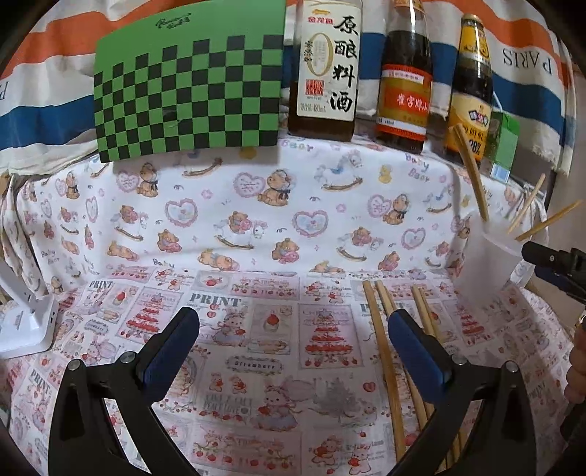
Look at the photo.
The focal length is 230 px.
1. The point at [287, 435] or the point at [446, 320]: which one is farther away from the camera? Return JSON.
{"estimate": "point at [446, 320]"}
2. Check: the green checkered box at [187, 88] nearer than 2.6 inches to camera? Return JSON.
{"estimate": false}
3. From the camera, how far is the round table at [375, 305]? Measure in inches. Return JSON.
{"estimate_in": null}
